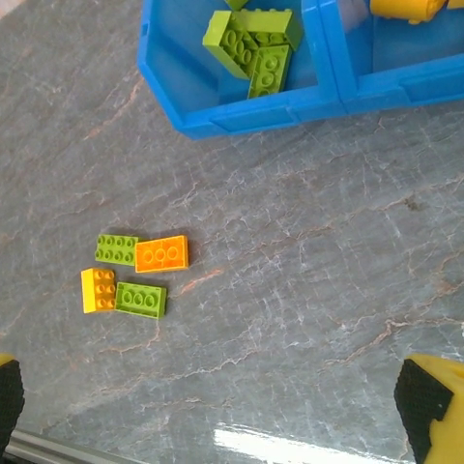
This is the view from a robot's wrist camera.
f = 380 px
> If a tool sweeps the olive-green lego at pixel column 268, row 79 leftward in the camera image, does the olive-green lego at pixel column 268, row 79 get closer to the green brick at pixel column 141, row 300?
yes
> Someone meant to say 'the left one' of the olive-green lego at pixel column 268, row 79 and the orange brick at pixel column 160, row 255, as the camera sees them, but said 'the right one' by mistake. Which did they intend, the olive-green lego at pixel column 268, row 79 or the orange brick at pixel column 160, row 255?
the orange brick
